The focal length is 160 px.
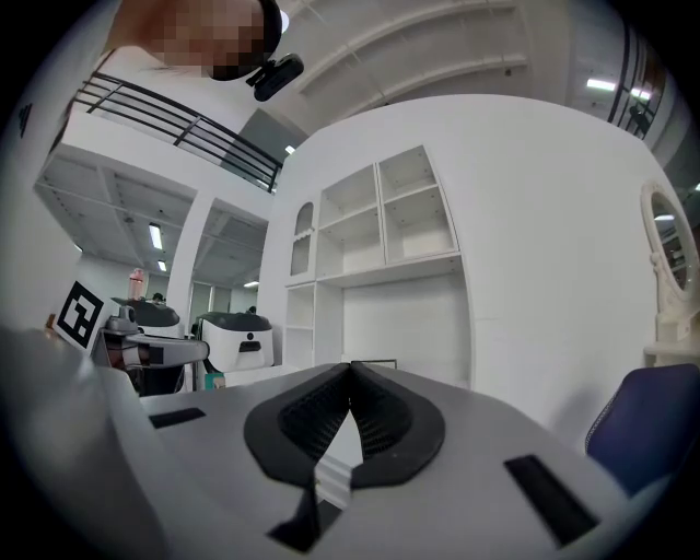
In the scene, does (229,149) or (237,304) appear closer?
(229,149)

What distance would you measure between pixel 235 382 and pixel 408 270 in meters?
0.932

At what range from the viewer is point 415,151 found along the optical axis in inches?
26.82

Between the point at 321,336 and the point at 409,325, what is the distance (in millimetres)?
449

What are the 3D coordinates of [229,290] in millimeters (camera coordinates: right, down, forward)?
(-4590, 338, 5357)

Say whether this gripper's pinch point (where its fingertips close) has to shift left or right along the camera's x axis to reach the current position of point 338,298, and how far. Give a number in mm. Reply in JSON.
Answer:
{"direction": "left", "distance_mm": 73}

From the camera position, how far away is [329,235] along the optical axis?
990mm

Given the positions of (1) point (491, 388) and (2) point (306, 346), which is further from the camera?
(2) point (306, 346)

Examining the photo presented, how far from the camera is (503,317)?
1.753 ft

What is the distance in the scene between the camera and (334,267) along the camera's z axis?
0.994m

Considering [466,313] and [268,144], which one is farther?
[268,144]

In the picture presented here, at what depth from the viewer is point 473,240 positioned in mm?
659

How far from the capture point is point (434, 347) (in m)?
0.681

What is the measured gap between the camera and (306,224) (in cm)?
101.2

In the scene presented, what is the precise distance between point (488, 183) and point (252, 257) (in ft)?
12.614

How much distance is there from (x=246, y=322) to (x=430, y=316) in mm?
1142

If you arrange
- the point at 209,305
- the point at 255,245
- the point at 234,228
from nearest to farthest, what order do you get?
1. the point at 234,228
2. the point at 255,245
3. the point at 209,305

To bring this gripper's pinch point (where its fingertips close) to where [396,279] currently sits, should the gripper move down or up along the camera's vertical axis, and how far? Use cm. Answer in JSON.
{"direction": "up", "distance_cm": 6.3}

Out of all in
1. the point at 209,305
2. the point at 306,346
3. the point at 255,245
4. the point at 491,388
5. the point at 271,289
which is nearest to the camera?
the point at 491,388

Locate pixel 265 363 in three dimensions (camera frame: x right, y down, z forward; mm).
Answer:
(-632, 601, 1055)

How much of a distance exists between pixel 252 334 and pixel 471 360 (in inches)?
48.15

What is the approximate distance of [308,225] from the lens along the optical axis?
99.5 cm

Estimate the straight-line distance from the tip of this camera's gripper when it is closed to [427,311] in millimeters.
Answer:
732

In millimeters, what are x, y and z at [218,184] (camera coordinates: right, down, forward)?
(-1530, -1113, 1423)

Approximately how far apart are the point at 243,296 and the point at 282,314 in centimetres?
533.7

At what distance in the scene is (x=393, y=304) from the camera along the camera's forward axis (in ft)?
2.754

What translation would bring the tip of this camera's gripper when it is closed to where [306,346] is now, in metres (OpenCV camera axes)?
(-0.294, 0.380, 0.935)
